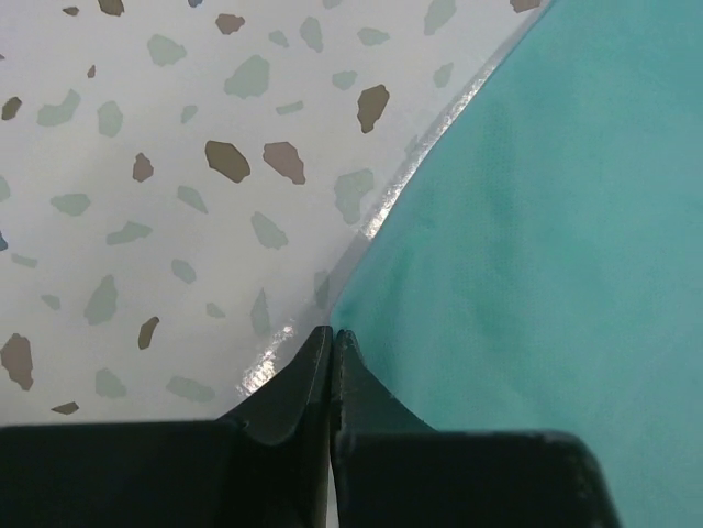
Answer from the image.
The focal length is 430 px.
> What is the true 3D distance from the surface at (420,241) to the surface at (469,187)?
roughly 2.8 cm
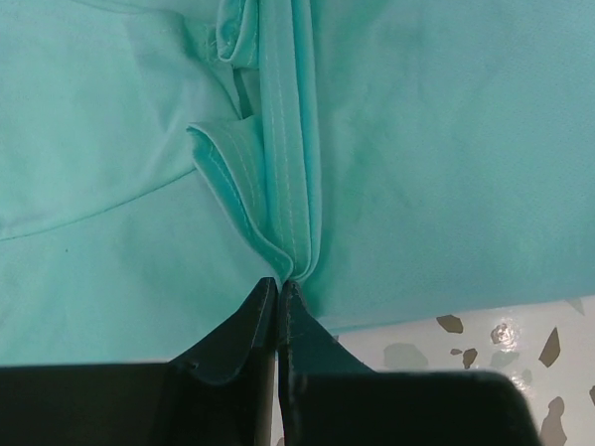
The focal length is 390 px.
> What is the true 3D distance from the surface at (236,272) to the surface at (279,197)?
roughly 4.7 cm
